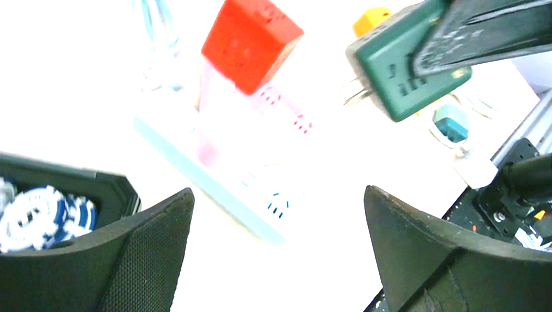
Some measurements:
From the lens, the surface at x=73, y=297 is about 0.059 metres away.
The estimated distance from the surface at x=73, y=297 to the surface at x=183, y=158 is 0.174 metres.
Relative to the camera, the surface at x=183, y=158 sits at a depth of 0.228 metres.
